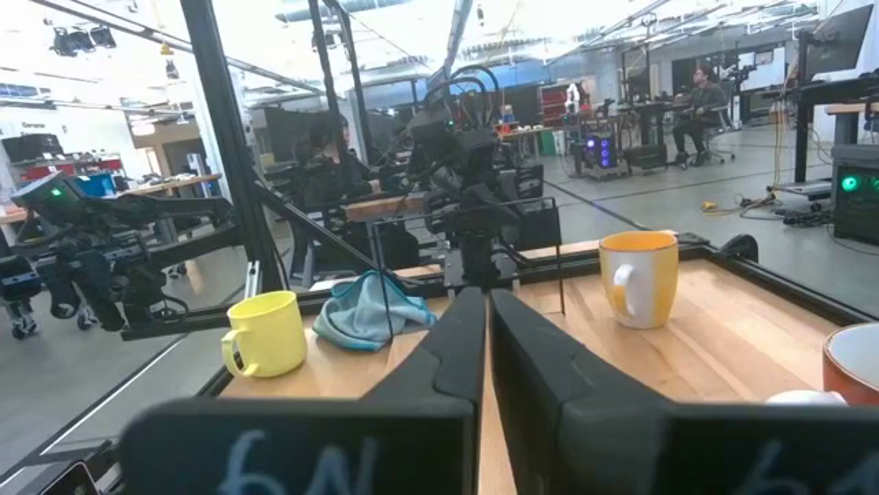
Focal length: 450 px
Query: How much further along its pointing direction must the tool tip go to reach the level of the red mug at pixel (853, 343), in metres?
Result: 0.123 metres.
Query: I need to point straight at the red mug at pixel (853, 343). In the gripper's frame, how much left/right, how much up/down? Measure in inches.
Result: 8.9 inches right; 3.3 inches down.
